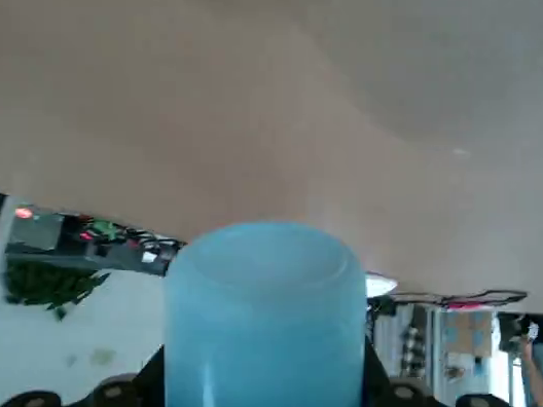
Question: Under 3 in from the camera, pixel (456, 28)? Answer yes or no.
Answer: No.

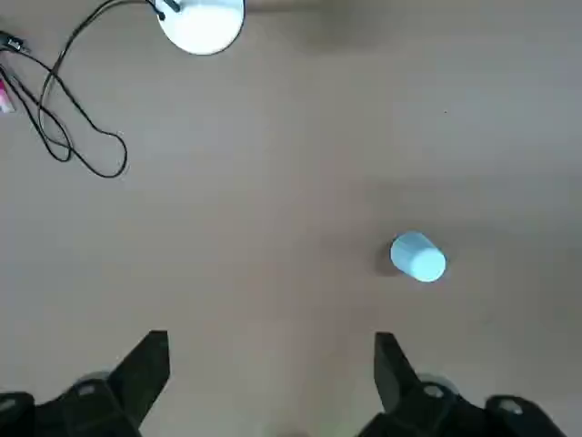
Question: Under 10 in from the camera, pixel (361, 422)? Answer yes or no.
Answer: No.

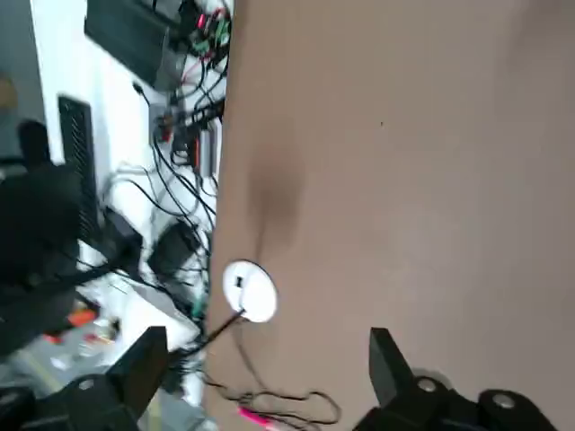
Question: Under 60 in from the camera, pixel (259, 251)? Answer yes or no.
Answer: Yes.

